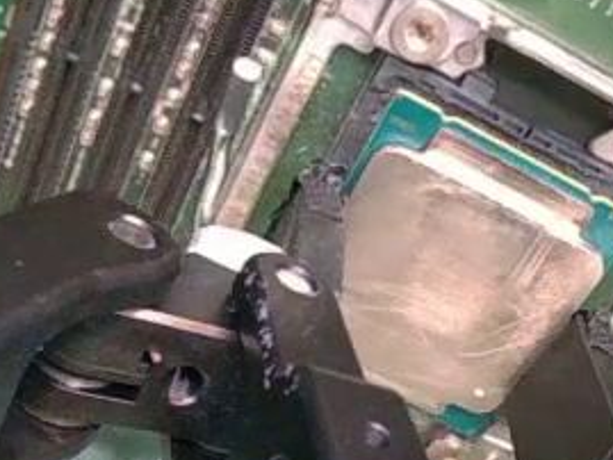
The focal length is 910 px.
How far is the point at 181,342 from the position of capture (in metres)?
0.103

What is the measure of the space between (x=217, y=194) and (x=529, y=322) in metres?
0.056

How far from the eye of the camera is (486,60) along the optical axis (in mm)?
140

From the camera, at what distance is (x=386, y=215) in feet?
0.461

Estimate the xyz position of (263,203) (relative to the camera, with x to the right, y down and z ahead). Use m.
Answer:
(-0.007, -0.004, 0.155)

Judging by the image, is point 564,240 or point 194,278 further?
point 564,240

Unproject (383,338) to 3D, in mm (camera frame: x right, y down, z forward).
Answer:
(13, 18, 150)

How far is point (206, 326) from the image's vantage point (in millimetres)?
106

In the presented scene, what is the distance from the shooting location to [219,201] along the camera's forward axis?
0.512 ft

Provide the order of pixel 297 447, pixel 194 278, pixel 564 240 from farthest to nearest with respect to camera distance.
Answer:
pixel 564 240 > pixel 194 278 > pixel 297 447

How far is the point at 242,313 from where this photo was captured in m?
0.108

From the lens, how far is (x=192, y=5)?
0.141 meters

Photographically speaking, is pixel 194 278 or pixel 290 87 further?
pixel 290 87

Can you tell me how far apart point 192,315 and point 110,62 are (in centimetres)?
5.5

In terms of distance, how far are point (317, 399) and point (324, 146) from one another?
2.75 inches

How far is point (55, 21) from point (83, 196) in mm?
45

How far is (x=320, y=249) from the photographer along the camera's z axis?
12.8 cm

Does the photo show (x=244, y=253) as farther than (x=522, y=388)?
No

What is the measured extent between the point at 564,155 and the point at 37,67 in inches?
3.26

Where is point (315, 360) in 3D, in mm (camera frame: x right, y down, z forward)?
(1, 14, 97)

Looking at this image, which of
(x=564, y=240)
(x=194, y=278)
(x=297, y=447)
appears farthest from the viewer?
(x=564, y=240)

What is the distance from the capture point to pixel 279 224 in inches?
5.90
